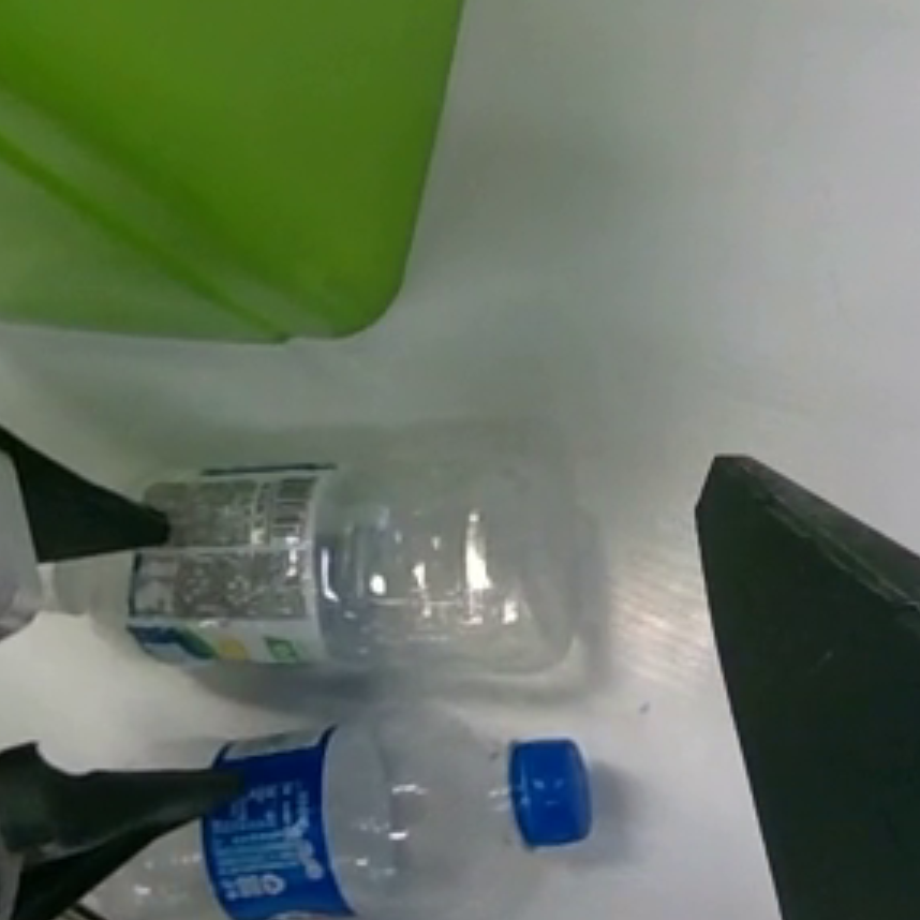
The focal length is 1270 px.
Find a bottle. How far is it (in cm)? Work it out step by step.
Location: (394, 815)
Edge pixels: (336, 727), (343, 913)
Apparent span = √((343 - 336)² + (913 - 727)²) = 186 px
Physical span ≈ 5.3 cm
Distance = focal length × physical span / apparent span = 1270 × 5.3 / 186 = 36.2 cm
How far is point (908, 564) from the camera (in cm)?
10.7
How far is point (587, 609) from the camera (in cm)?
42.2
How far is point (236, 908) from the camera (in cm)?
38.1
